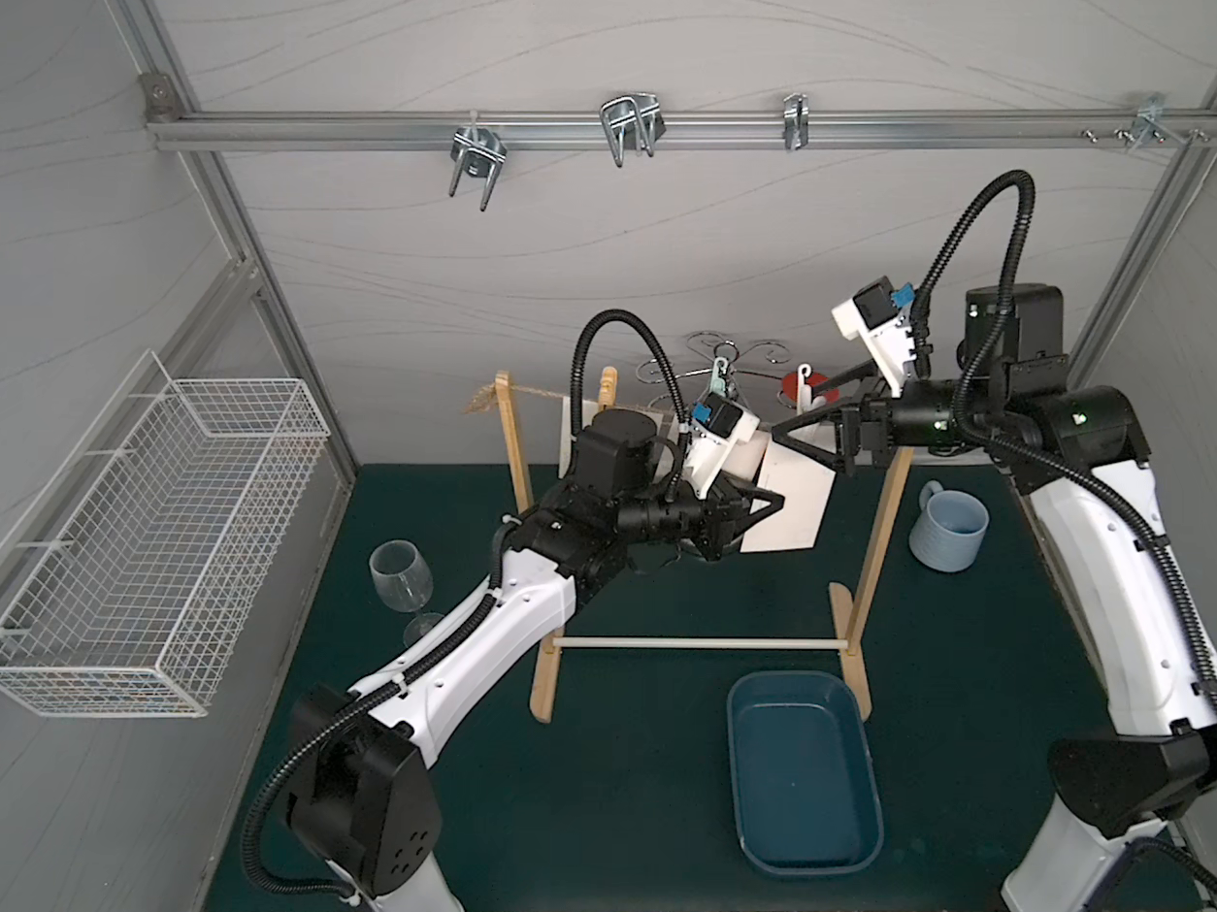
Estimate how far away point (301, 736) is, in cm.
45.6
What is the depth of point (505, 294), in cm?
100.6
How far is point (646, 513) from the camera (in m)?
0.65
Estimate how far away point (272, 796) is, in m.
0.42
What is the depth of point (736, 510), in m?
0.65
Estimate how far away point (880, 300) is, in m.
0.57
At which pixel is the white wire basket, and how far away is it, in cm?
(146, 588), 69.0 cm
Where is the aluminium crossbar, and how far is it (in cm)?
(1156, 125), 78.3 cm
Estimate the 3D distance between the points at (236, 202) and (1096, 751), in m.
1.08
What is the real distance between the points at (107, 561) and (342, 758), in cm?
38.0
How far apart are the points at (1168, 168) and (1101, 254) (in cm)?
11.9
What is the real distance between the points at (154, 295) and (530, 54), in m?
0.50
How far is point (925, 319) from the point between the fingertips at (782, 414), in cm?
14.9
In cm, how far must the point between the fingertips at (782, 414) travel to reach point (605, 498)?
19.4
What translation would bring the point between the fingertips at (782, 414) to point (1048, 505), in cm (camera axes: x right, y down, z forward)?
16.0, 9.3, -16.8
